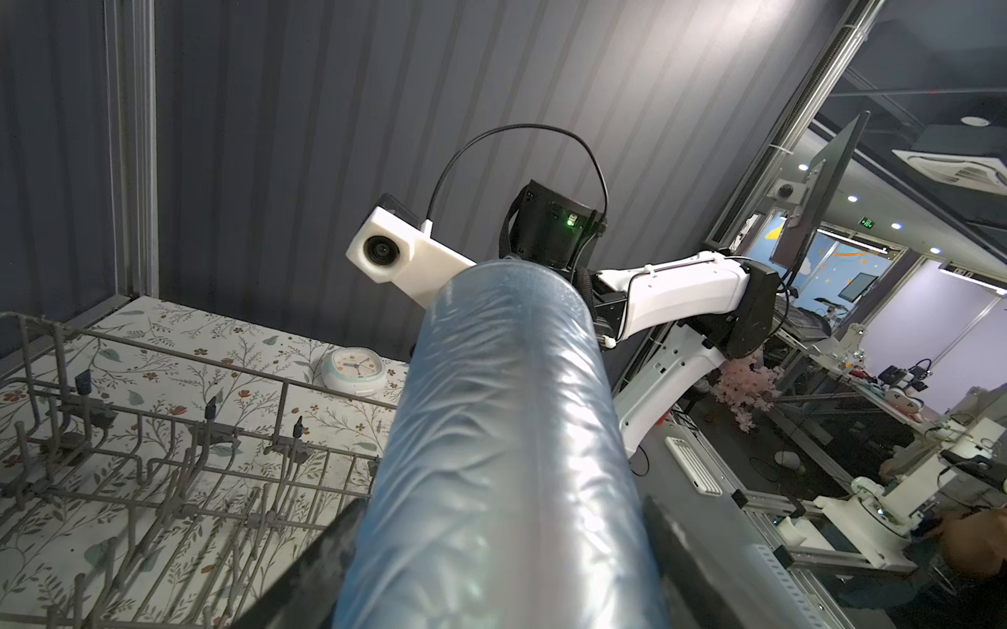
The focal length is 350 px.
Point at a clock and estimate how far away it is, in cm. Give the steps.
Position in the image: (353, 370)
Endpoints: (318, 362), (386, 377)
Span in the image = sqrt((386 - 318)**2 + (377 - 362)**2) = 70 px
Actual span ~ 11.4 cm
Depth = focal length * actual span / span in the image = 350 * 11.4 / 70 = 57.0 cm
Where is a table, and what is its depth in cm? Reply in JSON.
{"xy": [163, 337], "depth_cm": 54.4}
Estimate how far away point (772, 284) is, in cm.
40.5
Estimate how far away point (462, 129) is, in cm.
59.3
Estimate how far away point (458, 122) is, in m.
0.587
